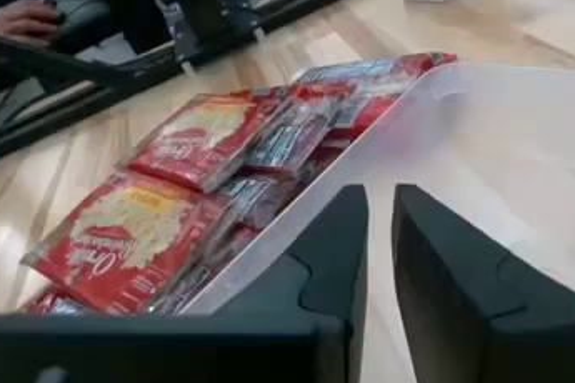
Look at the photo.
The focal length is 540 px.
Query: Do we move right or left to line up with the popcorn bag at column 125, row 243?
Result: Pretty sure it's left.
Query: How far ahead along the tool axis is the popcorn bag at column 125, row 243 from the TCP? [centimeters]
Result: 21.4 cm from the fingertips.
